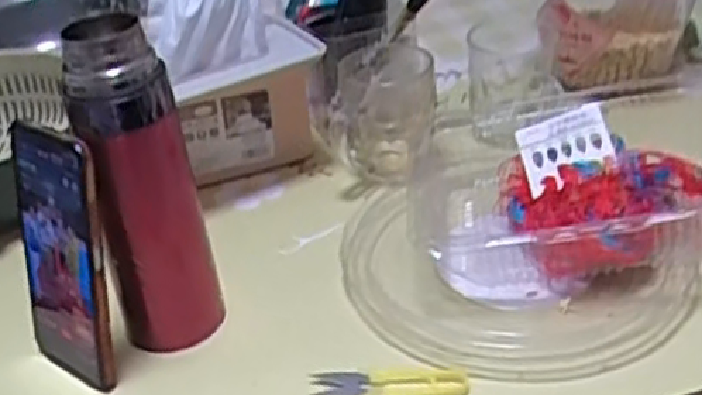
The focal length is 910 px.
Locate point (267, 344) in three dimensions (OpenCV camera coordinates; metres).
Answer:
(-0.055, 0.096, 0.591)

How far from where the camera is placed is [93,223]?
527mm

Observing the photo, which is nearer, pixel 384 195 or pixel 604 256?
pixel 604 256

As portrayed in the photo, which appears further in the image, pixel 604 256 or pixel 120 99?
pixel 604 256

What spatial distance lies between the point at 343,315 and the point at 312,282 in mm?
38

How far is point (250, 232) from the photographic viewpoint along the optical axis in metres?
0.703

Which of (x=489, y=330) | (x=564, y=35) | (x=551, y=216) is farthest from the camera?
(x=564, y=35)

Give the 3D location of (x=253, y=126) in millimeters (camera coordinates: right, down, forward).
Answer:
(-81, -59, 749)

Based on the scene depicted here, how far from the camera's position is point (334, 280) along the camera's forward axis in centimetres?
62.2

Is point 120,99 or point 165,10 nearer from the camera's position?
point 120,99

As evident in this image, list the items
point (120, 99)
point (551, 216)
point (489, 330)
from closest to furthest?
1. point (120, 99)
2. point (489, 330)
3. point (551, 216)

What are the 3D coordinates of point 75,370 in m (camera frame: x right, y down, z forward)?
(-0.179, 0.112, 0.587)

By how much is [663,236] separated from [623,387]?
0.356 ft

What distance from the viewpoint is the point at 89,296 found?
0.548 meters

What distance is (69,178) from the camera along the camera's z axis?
20.40 inches

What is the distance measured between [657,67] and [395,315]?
47.4 cm

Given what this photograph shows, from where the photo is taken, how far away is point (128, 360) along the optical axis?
595 mm

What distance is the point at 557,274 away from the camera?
613mm

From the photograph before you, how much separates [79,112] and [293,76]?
0.853 ft

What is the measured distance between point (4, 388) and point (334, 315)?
223 mm

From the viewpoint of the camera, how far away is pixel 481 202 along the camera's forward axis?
70.4cm

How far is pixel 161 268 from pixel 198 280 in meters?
0.029

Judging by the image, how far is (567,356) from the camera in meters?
0.554
